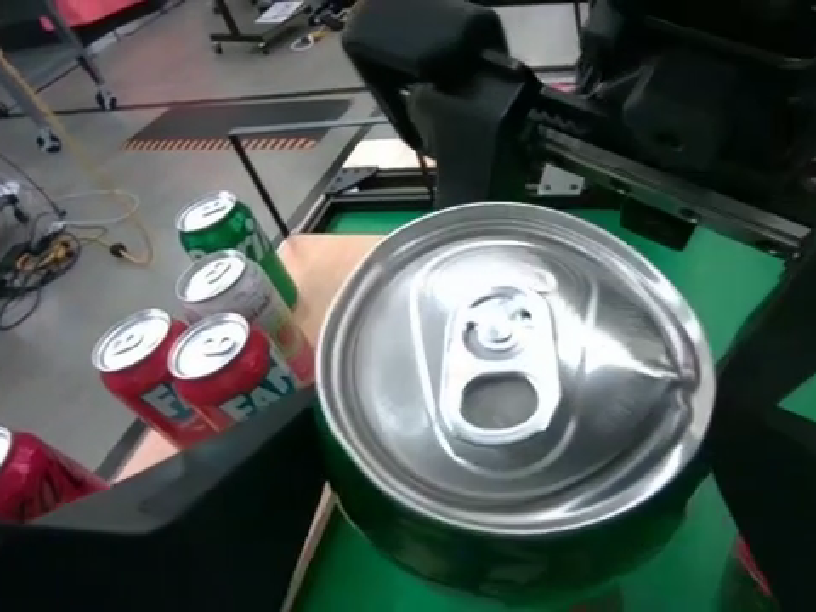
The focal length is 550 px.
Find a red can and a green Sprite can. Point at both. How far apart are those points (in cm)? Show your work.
Red can: at (133, 345), depth ~ 36.7 cm
Green Sprite can: at (216, 221), depth ~ 45.7 cm
Offset in the image plane ~ 9.9 cm
Depth offset = 45.7 - 36.7 = 9.0 cm
Distance = sqrt(offset in the image plane**2 + depth offset**2) = sqrt(9.9**2 + 9.0**2) = 13.4 cm
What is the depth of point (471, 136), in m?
0.14
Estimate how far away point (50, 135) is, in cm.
348.7
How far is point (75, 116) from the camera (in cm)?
375.9
